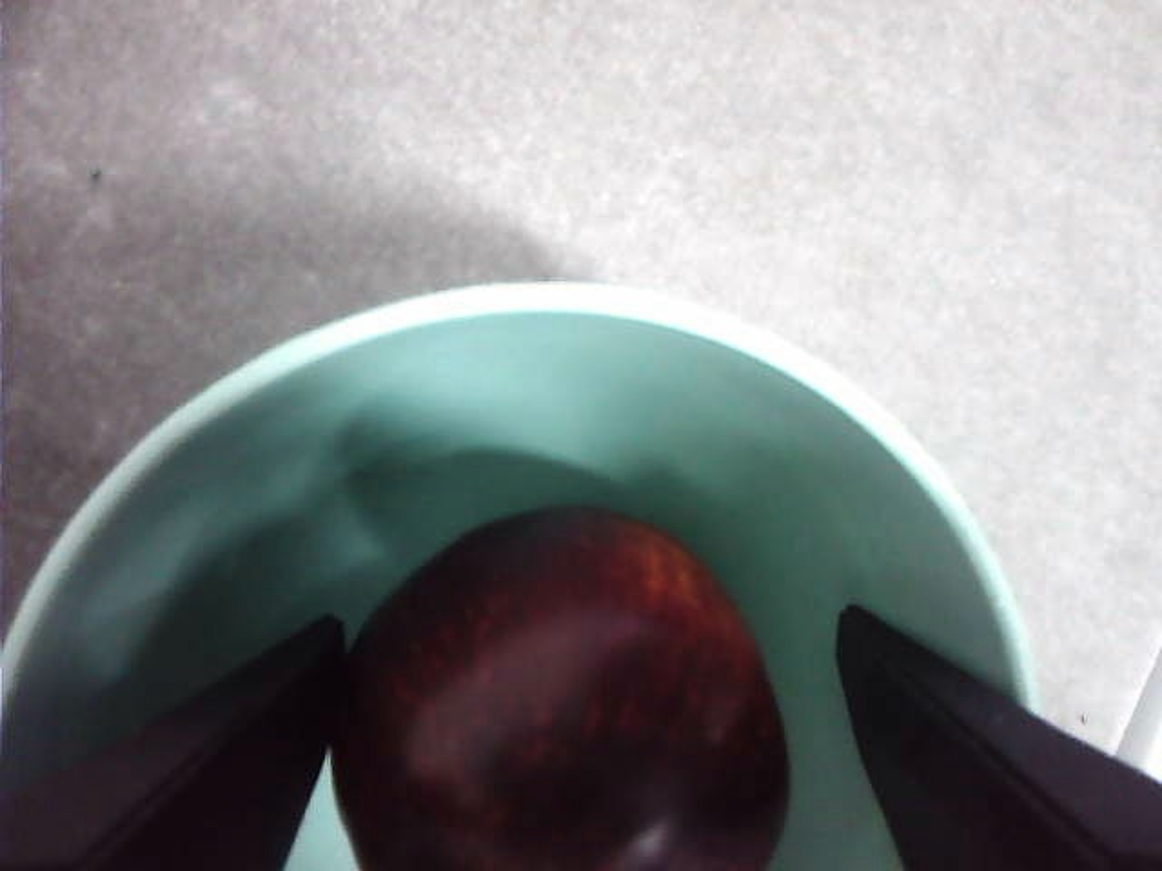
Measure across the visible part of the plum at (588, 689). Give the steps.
Physical span ≈ 5.4 cm
Endpoints: (351, 689), (770, 689)
Span in the image = 770 - 351 = 419 px
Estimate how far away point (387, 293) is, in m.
0.148
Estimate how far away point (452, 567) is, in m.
0.110
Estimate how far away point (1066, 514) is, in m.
0.174
